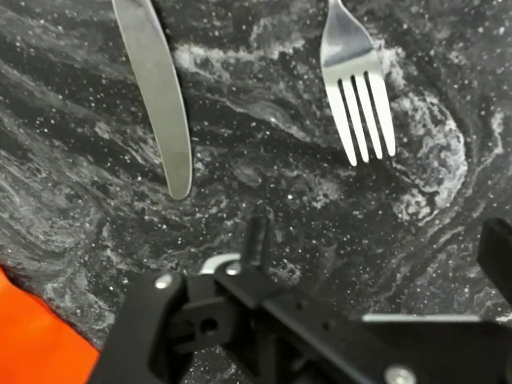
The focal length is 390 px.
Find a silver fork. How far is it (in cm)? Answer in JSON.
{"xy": [350, 62], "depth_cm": 18.2}
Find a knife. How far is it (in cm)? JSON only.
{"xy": [145, 44], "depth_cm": 18.8}
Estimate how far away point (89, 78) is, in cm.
19.9
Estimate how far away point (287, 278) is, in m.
0.224
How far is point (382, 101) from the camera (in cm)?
18.5
